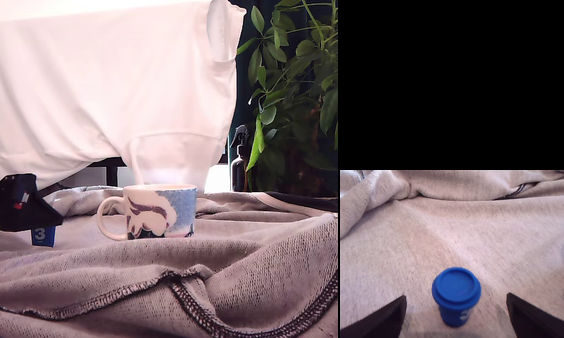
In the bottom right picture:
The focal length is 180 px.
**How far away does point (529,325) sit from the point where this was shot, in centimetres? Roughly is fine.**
10 cm

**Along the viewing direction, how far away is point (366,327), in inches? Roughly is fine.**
3 in

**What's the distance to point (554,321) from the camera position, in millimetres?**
90 mm

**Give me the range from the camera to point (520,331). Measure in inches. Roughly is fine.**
4 in

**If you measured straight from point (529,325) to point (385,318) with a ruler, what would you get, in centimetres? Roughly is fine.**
8 cm

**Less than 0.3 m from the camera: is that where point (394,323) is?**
yes

